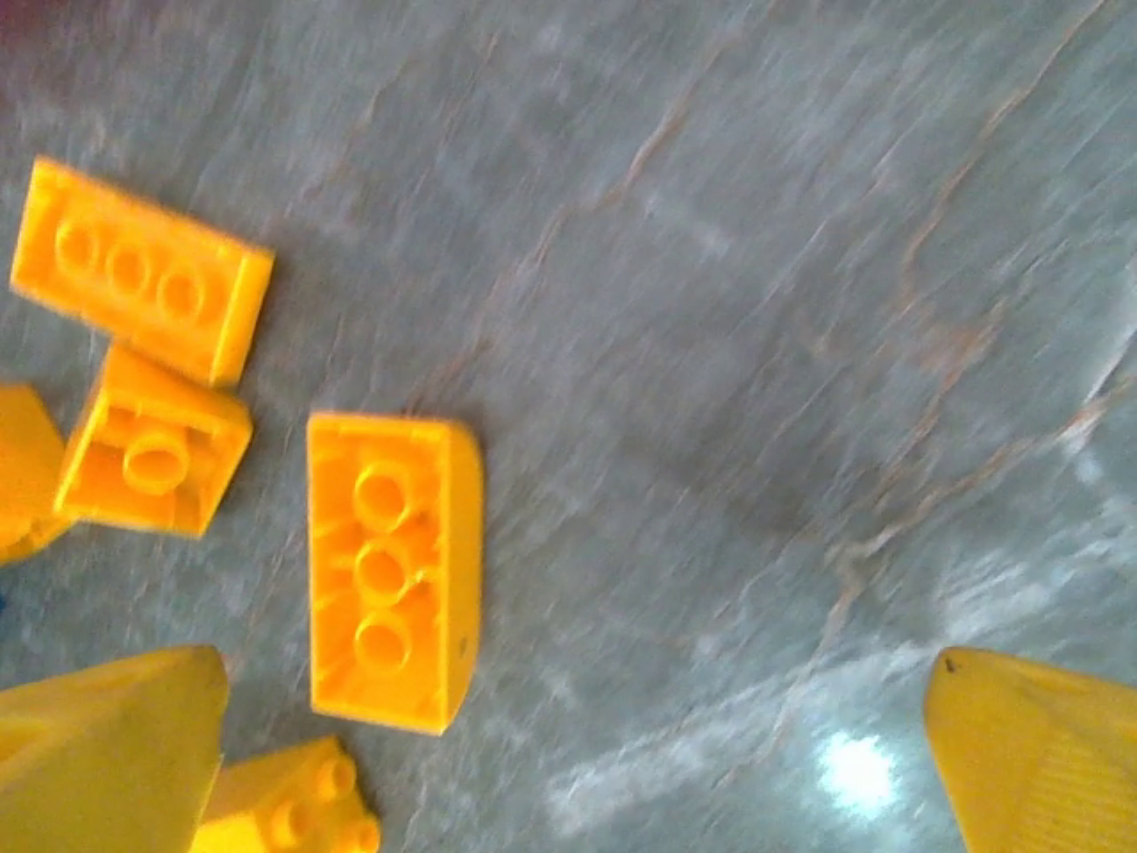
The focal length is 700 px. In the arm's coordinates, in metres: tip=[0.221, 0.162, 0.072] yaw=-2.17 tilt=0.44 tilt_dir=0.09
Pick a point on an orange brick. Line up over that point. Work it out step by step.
Orange brick: at (155, 448)
Where the gripper would land: (658, 552)
Gap right in the image ~ -0.113 m
Gap up in the image ~ 0.021 m
Image right, in the arm's axes = (cos(yaw), sin(yaw)) = (cos(-2.17), sin(-2.17)) = (-0.564, -0.826)
Image up, in the arm's axes = (-sin(yaw), cos(yaw)) = (0.826, -0.564)
Move = gap right * image right + gap up * image up = -0.113 * (-0.564, -0.826) + 0.021 * (0.826, -0.564) = (0.081, 0.081) m
Goal = tip + move = (0.221, 0.162) + (0.081, 0.081) = (0.302, 0.243) m
Distance to move = sqrt(0.081**2 + 0.081**2) = 0.115 m
Lined up to begin with (within 0.02 m)? 0.115 >= 0.02, so no
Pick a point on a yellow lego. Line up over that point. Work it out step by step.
Yellow lego: at (393, 480)
Where the gripper would land: (658, 552)
Gap right in the image ~ -0.052 m
Gap up in the image ~ 0.017 m
Image right, in the arm's axes = (cos(yaw), sin(yaw)) = (cos(-2.17), sin(-2.17)) = (-0.564, -0.826)
Image up, in the arm's axes = (-sin(yaw), cos(yaw)) = (0.826, -0.564)
Move = gap right * image right + gap up * image up = -0.052 * (-0.564, -0.826) + 0.017 * (0.826, -0.564) = (0.043, 0.033) m
Goal = tip + move = (0.221, 0.162) + (0.043, 0.033) = (0.264, 0.195) m
Distance to move = sqrt(0.043**2 + 0.033**2) = 0.054 m
Lined up to begin with (within 0.02 m)? 0.054 >= 0.02, so no
